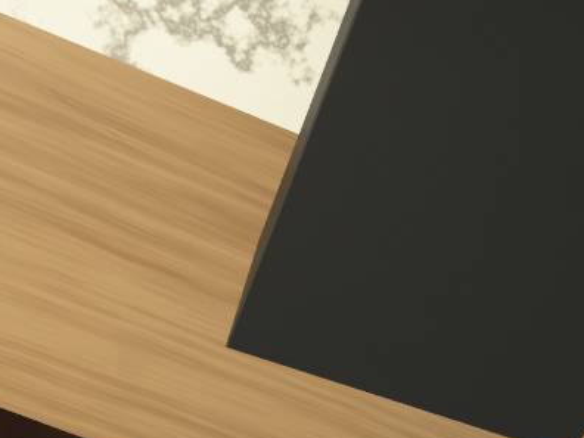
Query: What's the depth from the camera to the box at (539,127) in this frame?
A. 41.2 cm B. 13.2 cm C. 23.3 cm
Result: C.
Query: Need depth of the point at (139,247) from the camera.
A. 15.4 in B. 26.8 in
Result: A.
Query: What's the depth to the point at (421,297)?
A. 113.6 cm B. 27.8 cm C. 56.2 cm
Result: B.
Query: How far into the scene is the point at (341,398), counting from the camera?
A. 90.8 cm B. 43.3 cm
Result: B.
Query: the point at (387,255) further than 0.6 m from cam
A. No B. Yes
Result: A.
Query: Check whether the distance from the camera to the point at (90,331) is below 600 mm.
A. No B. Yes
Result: B.
